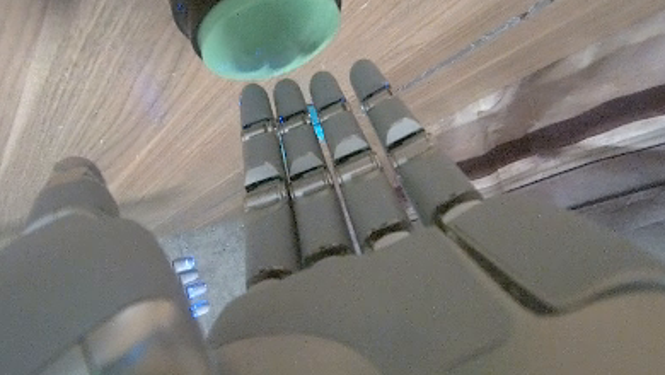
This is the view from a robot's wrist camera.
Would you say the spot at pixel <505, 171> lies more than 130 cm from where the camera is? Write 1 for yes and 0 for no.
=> 0
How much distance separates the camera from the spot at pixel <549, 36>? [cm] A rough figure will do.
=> 45 cm
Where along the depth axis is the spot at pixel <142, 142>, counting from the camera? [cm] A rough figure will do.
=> 33 cm
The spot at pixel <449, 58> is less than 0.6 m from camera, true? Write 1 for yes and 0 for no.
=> 1
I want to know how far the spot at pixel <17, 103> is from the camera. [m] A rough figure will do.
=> 0.21 m
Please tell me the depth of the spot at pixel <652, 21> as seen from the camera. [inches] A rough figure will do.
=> 20 in
